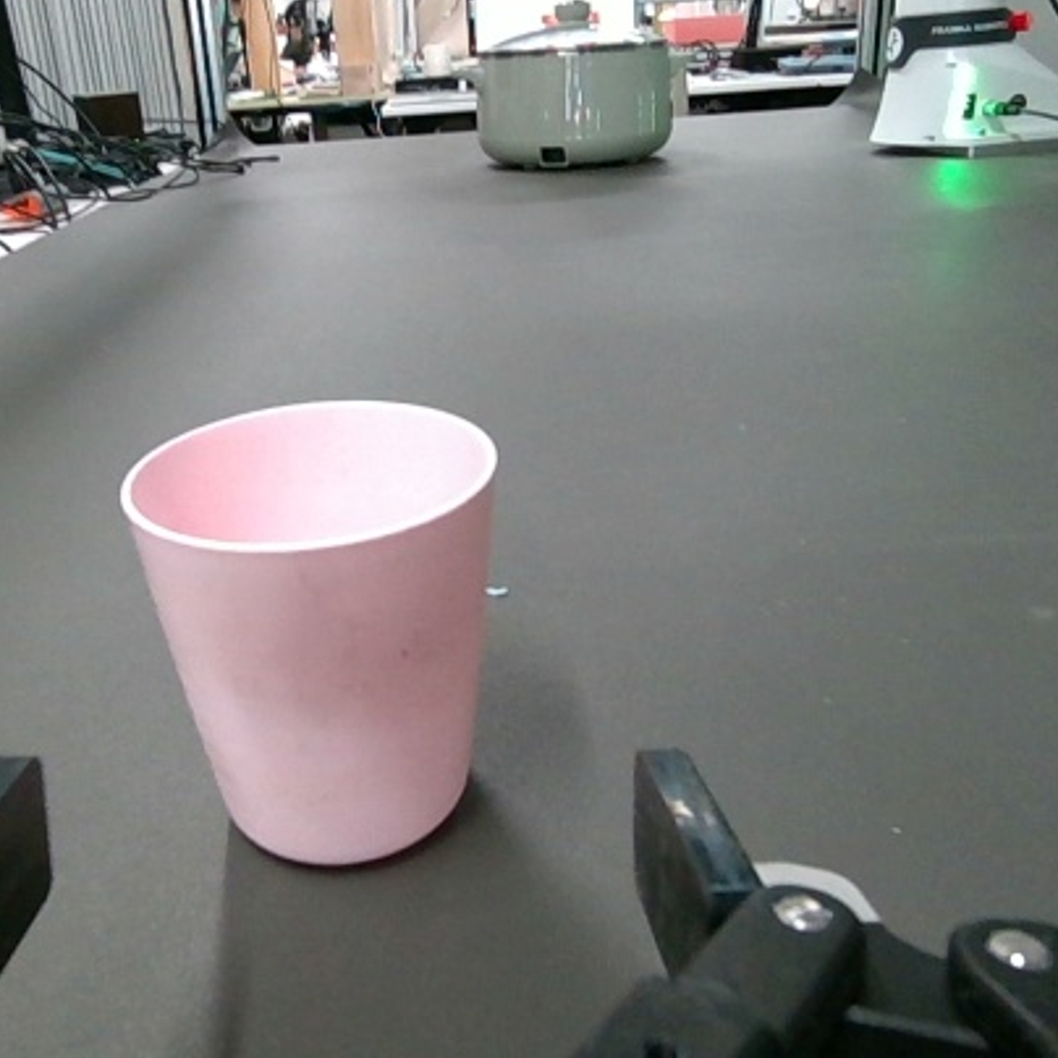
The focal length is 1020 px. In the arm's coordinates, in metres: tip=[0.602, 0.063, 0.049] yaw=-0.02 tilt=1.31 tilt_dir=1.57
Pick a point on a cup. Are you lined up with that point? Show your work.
Cup: pixel (318, 621)
Where the gripper would land if lowered vertically: (377, 1021)
Gap right in the image ~ -0.004 m
Gap up in the image ~ 0.026 m
Image right, in the arm's axes = (cos(yaw), sin(yaw)) = (cos(-0.02), sin(-0.02)) = (1.000, -0.020)
Image up, in the arm's axes = (-sin(yaw), cos(yaw)) = (0.020, 1.000)
Move = gap right * image right + gap up * image up = -0.004 * (1.000, -0.020) + 0.026 * (0.020, 1.000) = (-0.003, 0.026) m
New position = tip + move = (0.602, 0.063) + (-0.003, 0.026) = (0.599, 0.089) m
Distance to move = sqrt((-0.003)**2 + 0.026**2) = 0.026 m
Lined up (within 0.02 m)? 0.026 >= 0.02, so no
